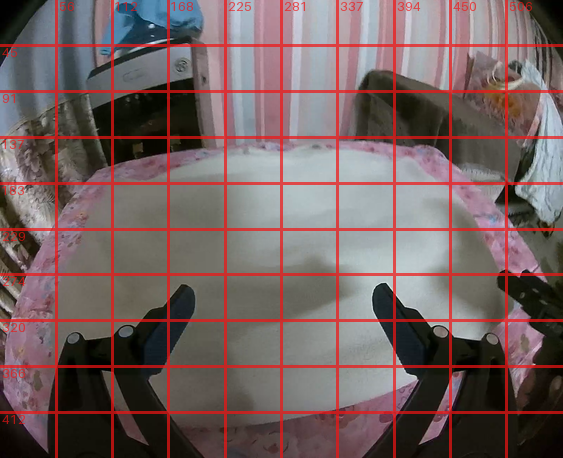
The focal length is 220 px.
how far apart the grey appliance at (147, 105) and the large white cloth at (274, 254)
Approximately 575 mm.
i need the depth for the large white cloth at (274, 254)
It's roughly 182 mm from the lens.
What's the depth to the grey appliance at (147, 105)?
I'd estimate 450 mm.
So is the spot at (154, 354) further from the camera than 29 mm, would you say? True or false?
true
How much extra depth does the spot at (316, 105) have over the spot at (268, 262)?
About 649 mm.
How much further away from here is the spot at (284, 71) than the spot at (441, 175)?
The spot at (284, 71) is 307 mm farther back.
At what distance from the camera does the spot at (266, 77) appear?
The spot at (266, 77) sits about 717 mm away.
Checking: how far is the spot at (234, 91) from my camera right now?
739 mm from the camera.
